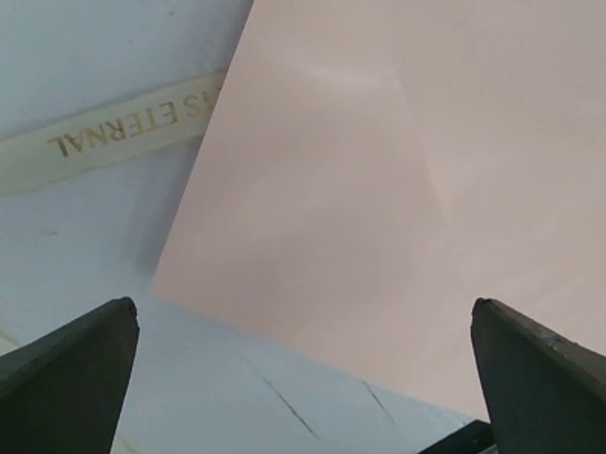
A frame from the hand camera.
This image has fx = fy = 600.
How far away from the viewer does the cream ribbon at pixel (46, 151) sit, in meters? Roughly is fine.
approximately 0.26 meters

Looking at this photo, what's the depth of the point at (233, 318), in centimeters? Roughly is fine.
approximately 29 centimeters

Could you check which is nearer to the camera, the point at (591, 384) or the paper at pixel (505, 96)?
the point at (591, 384)

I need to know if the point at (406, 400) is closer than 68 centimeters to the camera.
yes

